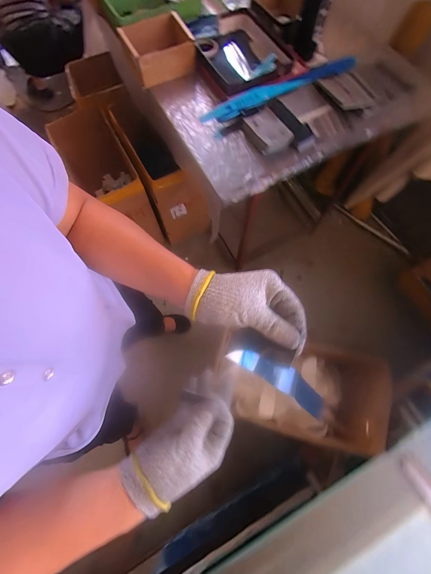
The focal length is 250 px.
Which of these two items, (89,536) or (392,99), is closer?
(89,536)

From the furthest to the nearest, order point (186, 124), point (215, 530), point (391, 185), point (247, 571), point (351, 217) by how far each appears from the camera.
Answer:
point (351, 217), point (391, 185), point (215, 530), point (186, 124), point (247, 571)

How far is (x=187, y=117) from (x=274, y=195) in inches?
32.01

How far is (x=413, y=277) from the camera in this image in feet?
4.688

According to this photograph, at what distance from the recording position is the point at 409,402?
39.62 inches

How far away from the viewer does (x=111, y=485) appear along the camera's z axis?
273mm

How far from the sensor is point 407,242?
143.7 cm

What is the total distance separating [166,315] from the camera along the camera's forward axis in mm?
1339

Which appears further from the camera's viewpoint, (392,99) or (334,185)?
(334,185)

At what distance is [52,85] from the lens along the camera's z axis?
6.325 feet

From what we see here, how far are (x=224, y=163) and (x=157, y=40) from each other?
0.600m

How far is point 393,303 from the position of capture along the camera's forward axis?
4.852ft

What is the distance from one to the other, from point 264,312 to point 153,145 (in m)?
1.231

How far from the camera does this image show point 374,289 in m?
1.530

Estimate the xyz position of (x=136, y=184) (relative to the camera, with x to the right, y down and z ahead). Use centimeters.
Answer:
(-34.2, -44.0, 105.8)

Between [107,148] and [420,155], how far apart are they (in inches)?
53.27

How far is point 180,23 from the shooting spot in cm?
81.7

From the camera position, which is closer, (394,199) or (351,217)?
(394,199)

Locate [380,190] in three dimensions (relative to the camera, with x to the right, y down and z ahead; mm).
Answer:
(744, -441, 1185)

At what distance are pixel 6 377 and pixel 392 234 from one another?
1.754 meters

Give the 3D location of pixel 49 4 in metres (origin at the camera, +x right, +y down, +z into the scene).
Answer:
(-1.172, -1.978, 1.681)

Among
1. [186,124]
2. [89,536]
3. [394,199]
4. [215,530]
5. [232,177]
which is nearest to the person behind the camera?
[89,536]

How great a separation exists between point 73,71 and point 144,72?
33.81 inches
